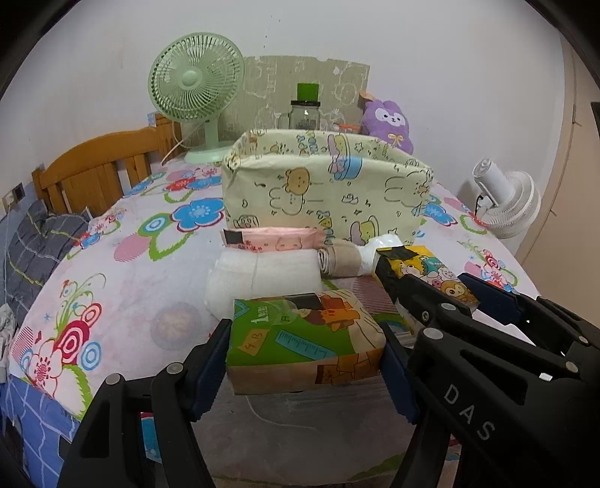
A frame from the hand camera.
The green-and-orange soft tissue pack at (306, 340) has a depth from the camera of 94mm.
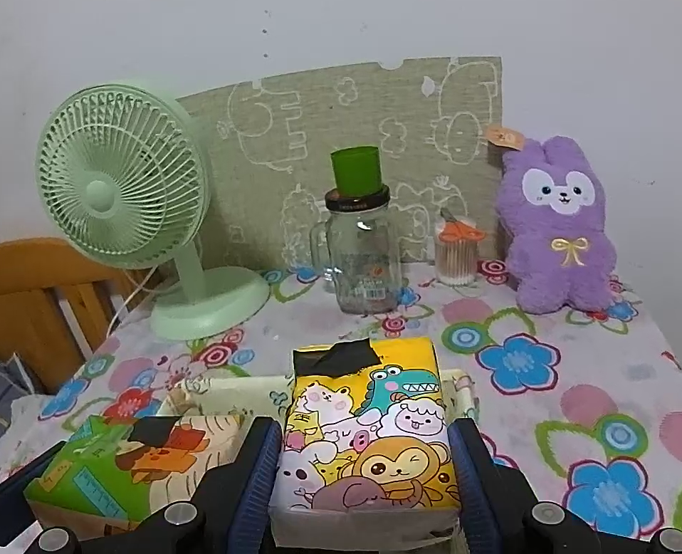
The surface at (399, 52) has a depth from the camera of 502mm.
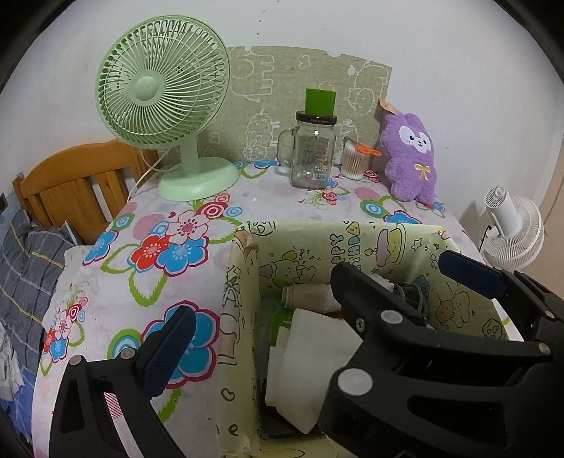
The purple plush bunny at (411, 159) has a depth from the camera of 361mm.
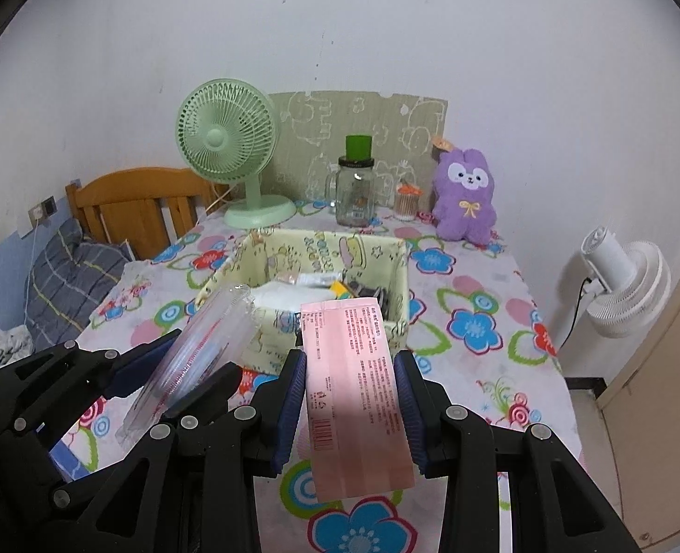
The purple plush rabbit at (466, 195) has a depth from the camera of 517mm.
